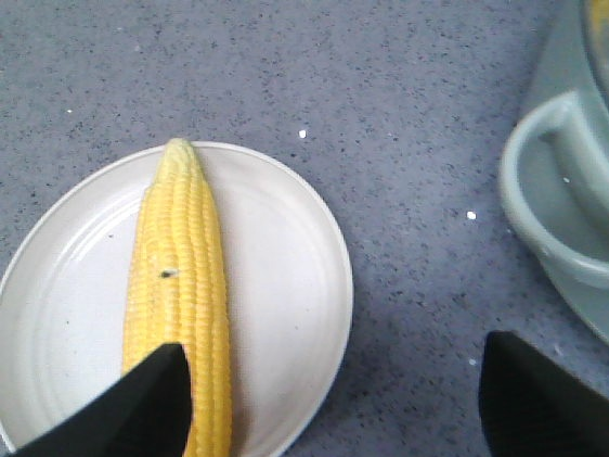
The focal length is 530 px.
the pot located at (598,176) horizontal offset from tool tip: 0.087 metres right
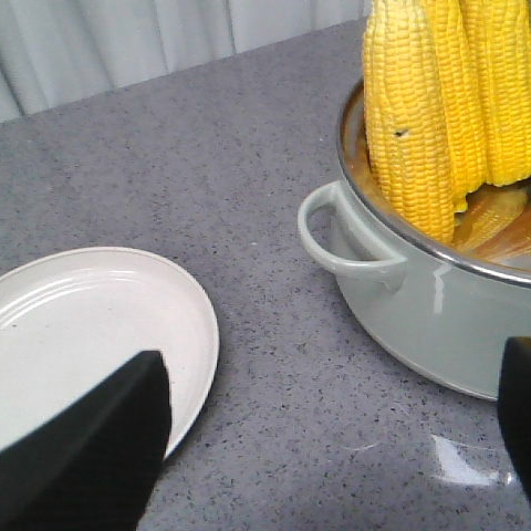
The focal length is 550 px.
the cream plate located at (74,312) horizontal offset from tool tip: 0.182 metres left
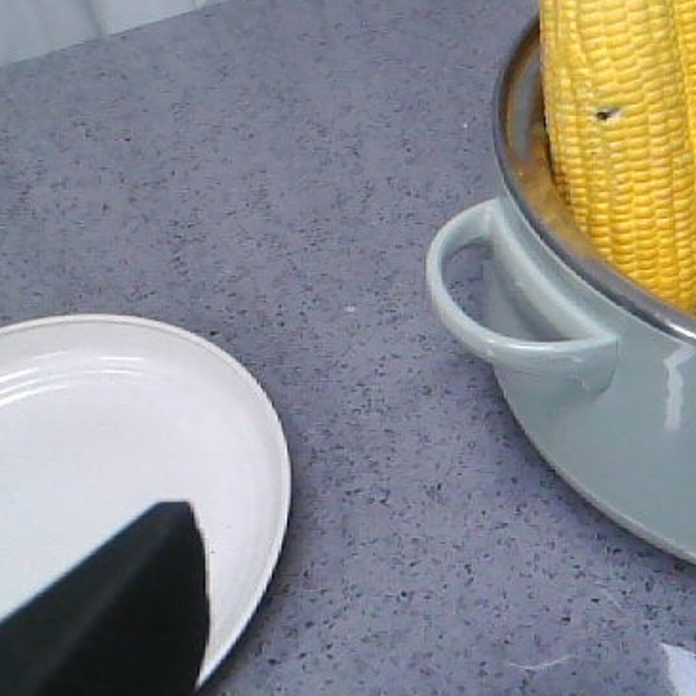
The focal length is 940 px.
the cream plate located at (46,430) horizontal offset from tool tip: 0.178 metres left
